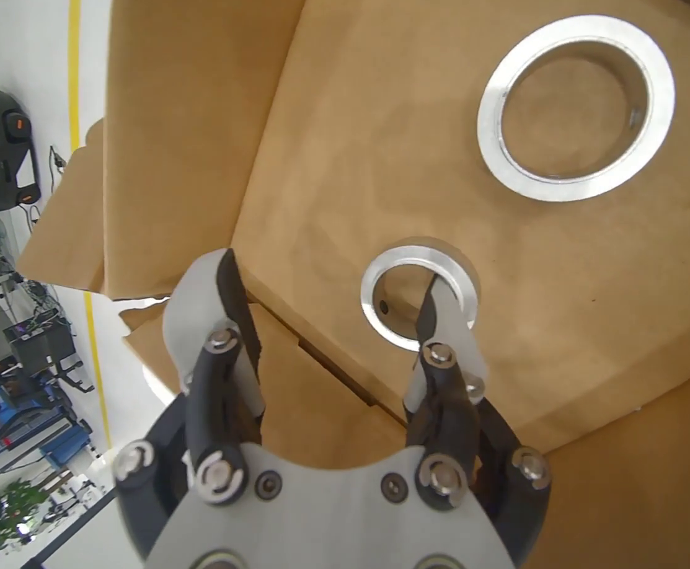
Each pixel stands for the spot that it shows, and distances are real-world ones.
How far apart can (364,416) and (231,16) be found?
187 millimetres

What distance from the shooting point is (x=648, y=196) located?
88mm

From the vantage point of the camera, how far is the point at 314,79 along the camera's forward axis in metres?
0.12

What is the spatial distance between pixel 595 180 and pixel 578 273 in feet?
0.11

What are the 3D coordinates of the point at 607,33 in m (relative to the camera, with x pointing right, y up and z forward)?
(0.069, 0.065, 0.071)

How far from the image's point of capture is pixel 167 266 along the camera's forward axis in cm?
16.3

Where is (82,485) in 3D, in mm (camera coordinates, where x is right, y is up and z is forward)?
(-3103, -2380, 3158)

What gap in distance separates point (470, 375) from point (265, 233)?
0.411 ft

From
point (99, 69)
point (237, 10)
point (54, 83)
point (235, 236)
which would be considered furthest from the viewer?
point (54, 83)

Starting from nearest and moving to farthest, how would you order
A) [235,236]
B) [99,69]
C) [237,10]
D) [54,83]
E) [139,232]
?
[237,10], [139,232], [235,236], [99,69], [54,83]

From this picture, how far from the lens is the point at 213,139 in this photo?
128mm

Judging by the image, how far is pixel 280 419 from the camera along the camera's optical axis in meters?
0.14

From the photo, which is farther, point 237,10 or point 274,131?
point 274,131

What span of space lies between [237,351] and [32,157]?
2602mm

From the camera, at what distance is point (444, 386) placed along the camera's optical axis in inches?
3.05

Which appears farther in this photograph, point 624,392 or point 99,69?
point 99,69

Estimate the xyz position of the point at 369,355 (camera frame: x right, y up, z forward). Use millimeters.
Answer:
(13, -38, 160)

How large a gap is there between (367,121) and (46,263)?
0.627 feet

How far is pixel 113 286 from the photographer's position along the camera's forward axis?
0.500ft

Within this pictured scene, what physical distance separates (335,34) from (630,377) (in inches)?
6.74

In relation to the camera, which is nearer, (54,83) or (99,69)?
(99,69)

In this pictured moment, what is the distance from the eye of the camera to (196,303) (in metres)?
0.09

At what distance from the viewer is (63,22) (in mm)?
1110
